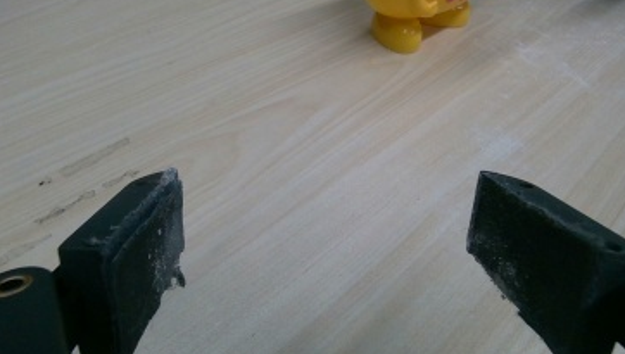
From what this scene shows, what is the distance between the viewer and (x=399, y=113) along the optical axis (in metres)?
0.24

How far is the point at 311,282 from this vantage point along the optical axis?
0.17m

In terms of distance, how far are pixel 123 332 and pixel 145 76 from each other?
23.5cm

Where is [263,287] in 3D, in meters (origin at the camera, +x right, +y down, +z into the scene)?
(-0.022, 0.049, 0.168)

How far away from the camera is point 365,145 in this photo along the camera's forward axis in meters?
0.22

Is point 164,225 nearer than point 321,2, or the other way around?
point 164,225

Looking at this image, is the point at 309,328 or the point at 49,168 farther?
the point at 49,168

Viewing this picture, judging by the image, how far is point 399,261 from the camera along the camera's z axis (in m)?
0.18

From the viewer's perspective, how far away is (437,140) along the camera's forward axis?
0.23 meters

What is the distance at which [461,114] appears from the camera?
24.5 cm

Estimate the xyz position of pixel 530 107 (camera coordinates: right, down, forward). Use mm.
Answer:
(143, -45, 251)

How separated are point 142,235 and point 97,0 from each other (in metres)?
0.35

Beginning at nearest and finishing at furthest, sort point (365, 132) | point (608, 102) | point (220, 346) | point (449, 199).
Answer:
point (220, 346), point (449, 199), point (365, 132), point (608, 102)

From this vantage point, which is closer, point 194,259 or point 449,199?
point 194,259

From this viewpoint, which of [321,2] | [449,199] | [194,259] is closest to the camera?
[194,259]

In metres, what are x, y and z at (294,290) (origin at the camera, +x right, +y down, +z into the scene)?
(-0.008, 0.051, 0.168)

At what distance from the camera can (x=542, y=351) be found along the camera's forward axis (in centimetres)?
15.6

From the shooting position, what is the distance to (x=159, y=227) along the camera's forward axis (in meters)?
0.08

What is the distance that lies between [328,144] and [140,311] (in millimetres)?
165

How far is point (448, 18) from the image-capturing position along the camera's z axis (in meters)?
0.30

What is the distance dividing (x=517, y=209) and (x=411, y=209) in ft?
0.37

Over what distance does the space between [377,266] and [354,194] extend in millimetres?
42

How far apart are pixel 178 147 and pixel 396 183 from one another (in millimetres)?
127
